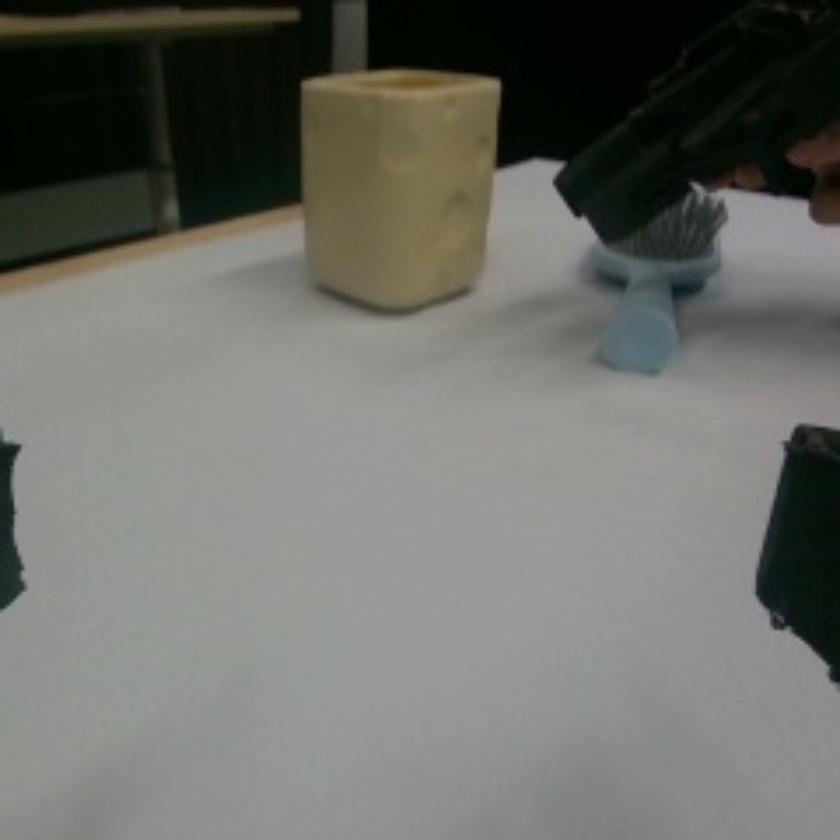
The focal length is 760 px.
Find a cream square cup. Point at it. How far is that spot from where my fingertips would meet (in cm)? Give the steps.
Where the fingertips would meet: at (383, 434), depth ≈ 11.2 cm
Cream square cup: at (400, 127), depth ≈ 35.8 cm
Ahead = object depth − fingertip depth = 35.8 − 11.2 = 24.6 cm
Right of the fingertips ≈ 3.0 cm
Down from the fingertips ≈ -14.0 cm
Distance = √(ahead² + right² + down²) = √(24.6² + 3.0² + (-14.0)²) = 28.5 cm
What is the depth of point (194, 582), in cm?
22.7
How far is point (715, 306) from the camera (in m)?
0.41
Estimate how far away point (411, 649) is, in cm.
20.2
